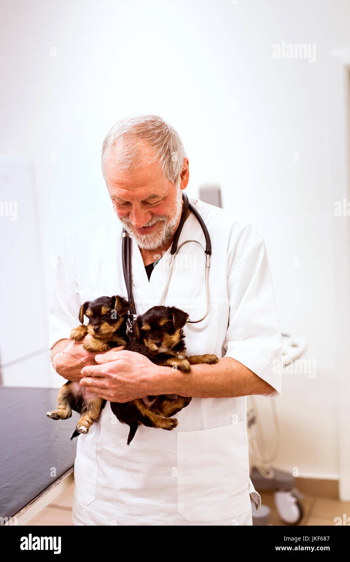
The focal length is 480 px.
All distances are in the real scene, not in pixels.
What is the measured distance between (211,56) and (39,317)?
6.43 ft

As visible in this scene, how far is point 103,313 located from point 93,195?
6.23ft

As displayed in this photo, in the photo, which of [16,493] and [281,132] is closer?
[16,493]

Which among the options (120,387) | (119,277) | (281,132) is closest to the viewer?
(120,387)

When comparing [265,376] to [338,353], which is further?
[338,353]

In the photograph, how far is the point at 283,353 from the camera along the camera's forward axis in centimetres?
253

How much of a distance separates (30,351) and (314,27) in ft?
8.52

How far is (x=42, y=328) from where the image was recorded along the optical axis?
3262 millimetres

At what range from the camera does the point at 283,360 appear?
2.38 meters

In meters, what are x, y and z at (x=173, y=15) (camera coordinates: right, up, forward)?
(-0.01, 1.54, 2.79)

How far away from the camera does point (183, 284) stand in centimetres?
141

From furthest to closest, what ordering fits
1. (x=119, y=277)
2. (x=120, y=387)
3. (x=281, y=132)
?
(x=281, y=132), (x=119, y=277), (x=120, y=387)

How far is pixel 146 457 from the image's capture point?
1367 mm

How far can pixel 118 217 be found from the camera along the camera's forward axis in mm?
1397

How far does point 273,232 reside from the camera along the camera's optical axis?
112 inches

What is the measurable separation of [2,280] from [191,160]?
1.46 meters

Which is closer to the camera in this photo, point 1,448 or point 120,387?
point 120,387

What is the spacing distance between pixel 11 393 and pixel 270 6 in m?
2.44

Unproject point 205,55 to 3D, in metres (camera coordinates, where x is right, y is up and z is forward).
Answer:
(0.17, 1.30, 2.79)

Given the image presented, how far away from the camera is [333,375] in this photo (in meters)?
2.85

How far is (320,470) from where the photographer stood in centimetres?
292

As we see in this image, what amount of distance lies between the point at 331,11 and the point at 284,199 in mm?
1026

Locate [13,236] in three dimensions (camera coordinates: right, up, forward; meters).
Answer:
(-1.06, 0.29, 3.17)
